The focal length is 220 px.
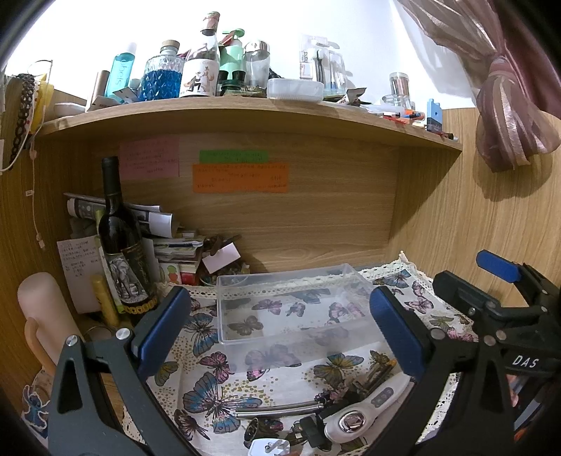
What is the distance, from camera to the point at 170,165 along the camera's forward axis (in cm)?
40.0

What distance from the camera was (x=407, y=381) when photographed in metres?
0.208

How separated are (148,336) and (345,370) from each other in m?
0.286

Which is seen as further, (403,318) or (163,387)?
(163,387)

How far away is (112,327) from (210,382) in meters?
0.225

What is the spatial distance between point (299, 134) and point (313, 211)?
7.25 inches

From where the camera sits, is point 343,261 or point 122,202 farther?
point 343,261

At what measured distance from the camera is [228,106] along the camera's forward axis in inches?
8.23

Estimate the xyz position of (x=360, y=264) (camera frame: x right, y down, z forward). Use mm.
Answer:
(234, 110, 593)

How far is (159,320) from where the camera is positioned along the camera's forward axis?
0.075 meters

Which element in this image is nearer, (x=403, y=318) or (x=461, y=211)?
(x=403, y=318)

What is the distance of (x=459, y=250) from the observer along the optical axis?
0.342 m

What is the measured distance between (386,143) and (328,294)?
0.406 metres

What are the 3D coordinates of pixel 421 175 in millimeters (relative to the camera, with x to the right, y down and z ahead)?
(351, -129, 442)

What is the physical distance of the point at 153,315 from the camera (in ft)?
0.249

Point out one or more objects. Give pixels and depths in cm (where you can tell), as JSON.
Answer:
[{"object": "wooden shelf", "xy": [245, 116], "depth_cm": 25.5}, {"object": "fox label", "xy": [201, 70], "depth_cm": 20.9}, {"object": "flat white plastic box", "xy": [294, 89], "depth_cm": 20.1}, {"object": "green strip", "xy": [232, 155], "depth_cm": 42.8}, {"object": "teal bottle", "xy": [122, 75]}, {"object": "orange note", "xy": [240, 177], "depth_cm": 44.6}]

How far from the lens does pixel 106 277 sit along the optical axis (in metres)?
0.283

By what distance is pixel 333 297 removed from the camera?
43.1 centimetres
